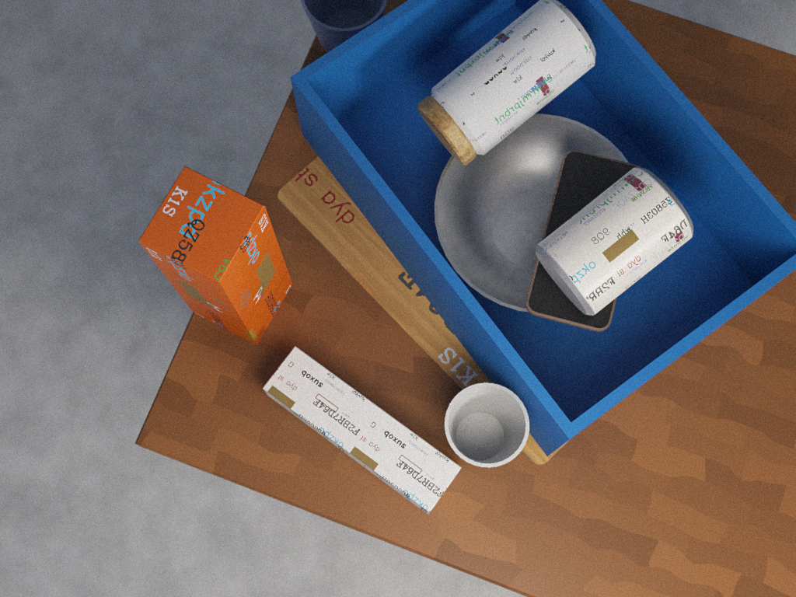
1. The cup seen at (487, 424) is how far from the camera? Give it in inches. Just the number.
36.2
2. Hey, which is nearer the camera, point (576, 115) or the can seen at (615, 240)?
can seen at (615, 240)
3. Is point (45, 71) in front of the box seen at (219, 254), as seen from the camera? (yes/no)
no
4. Can you tell how far point (401, 130) is from the camera? Give it in inches. Just the number.
39.2
5. Estimate, in the real 3D scene, the distance from the can seen at (615, 240) to point (576, 115). Give it in inches. Just the number.
8.9
6. From where this photo was taken, how far away is point (328, 392)? Give it in inches. Just the number.
35.2
7. Say which is nearer to the lens: point (77, 242) or point (641, 35).
point (641, 35)
8. So how far away from us is point (621, 56) in this picture? Give it in inches. Just the number.
35.8
